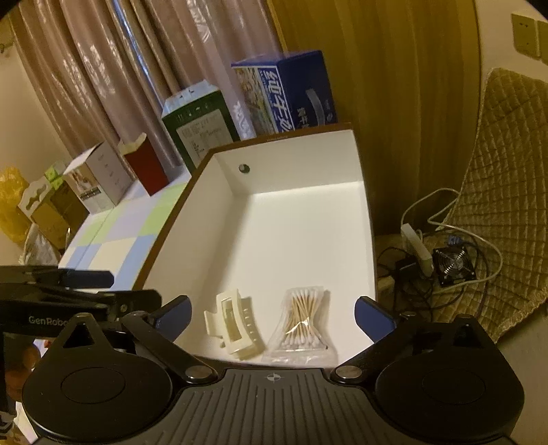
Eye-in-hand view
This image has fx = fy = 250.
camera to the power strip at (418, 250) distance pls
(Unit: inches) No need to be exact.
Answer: 22 in
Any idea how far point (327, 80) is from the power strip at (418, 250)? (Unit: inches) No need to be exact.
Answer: 17 in
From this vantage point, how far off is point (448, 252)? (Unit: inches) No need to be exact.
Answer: 23 in
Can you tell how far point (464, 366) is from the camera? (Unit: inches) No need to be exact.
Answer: 2 in
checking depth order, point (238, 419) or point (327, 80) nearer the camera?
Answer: point (238, 419)
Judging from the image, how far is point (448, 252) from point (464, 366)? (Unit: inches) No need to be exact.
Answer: 27 in
